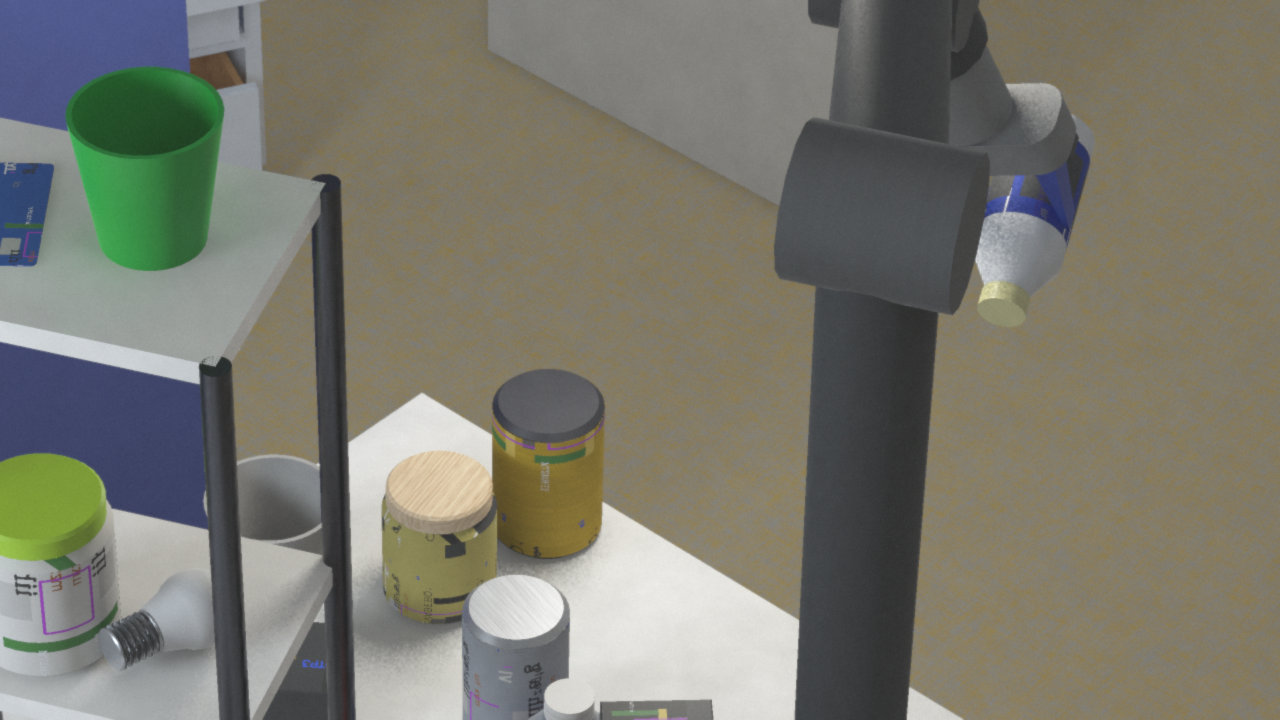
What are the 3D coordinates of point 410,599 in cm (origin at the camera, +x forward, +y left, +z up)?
(256.0, 14.9, -15.5)

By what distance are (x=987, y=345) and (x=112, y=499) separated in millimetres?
1271

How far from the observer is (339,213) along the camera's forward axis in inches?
80.85

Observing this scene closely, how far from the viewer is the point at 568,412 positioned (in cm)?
257.4

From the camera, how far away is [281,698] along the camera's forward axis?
2.455 metres

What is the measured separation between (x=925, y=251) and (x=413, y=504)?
722 mm

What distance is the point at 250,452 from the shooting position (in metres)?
3.806

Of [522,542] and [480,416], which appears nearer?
[522,542]

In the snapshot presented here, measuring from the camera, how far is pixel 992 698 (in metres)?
3.570

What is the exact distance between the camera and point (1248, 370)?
3.941m

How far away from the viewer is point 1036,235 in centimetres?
240.6

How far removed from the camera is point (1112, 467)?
3.821 metres

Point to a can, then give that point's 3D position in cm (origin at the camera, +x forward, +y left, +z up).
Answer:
(548, 462), at (256.8, 6.0, -6.7)

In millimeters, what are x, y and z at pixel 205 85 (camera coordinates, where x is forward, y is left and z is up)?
(1975, 218, 138)

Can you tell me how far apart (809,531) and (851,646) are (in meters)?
0.073

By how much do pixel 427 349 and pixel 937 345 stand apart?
51.1cm

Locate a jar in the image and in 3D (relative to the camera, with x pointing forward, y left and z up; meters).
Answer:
(437, 534), at (2.525, 0.130, -0.112)

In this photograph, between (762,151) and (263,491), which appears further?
(762,151)

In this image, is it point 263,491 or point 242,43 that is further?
point 242,43
